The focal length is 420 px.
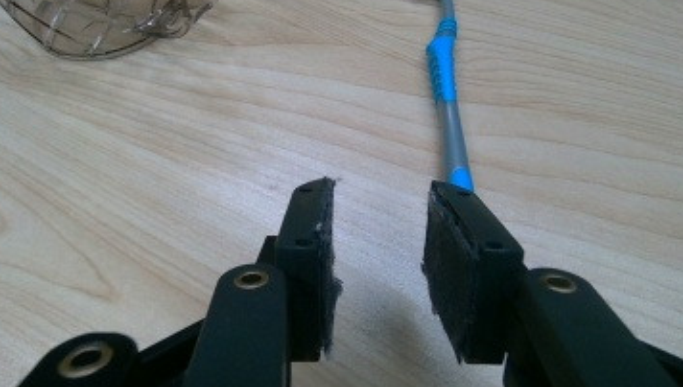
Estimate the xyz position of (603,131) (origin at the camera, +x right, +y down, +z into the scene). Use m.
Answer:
(0.101, -0.024, 0.159)

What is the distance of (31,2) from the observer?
15.7 centimetres

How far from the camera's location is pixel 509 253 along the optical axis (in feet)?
0.234

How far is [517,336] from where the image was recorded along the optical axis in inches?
2.81

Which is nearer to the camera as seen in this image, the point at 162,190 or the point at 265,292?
the point at 265,292

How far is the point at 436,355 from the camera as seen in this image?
0.383 feet

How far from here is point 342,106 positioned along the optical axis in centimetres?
16.7

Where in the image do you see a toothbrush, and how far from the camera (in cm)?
(446, 77), 15.7 cm

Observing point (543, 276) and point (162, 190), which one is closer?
point (543, 276)

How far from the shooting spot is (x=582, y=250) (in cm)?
13.3

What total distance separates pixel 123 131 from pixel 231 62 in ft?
0.173

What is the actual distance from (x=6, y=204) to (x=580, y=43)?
238 millimetres

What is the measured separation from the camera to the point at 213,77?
176 millimetres

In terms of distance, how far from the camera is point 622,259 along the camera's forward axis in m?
0.131

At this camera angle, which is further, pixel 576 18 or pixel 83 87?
pixel 576 18

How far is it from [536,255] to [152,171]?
0.135 m

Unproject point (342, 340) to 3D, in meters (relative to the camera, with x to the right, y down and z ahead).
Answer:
(0.000, 0.042, 0.119)

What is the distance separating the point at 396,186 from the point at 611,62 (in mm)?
117
